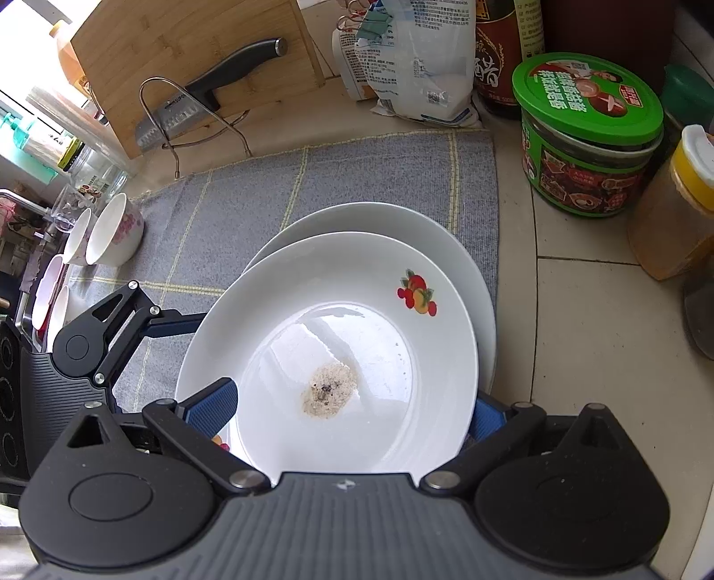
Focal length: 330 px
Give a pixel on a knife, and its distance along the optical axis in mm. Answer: (209, 103), 288 millimeters
